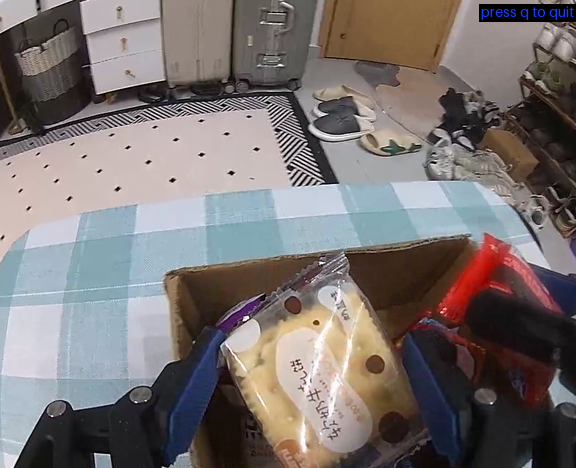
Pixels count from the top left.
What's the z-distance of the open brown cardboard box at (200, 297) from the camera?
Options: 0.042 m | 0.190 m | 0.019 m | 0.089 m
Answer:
0.190 m
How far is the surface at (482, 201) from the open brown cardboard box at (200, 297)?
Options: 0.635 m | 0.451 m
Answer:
0.451 m
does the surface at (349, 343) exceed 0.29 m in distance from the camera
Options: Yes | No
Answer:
No
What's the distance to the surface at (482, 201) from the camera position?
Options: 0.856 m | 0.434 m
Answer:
0.434 m
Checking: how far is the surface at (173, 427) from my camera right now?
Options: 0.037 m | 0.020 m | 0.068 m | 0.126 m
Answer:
0.068 m
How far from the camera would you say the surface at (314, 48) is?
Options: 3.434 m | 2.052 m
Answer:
2.052 m
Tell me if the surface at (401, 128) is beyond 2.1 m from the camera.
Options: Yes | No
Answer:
No
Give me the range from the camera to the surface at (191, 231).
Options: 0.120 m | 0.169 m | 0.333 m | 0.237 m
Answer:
0.333 m
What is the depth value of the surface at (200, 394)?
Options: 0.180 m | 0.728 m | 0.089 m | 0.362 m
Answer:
0.089 m
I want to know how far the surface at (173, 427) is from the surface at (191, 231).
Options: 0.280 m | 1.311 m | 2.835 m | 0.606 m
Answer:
0.280 m
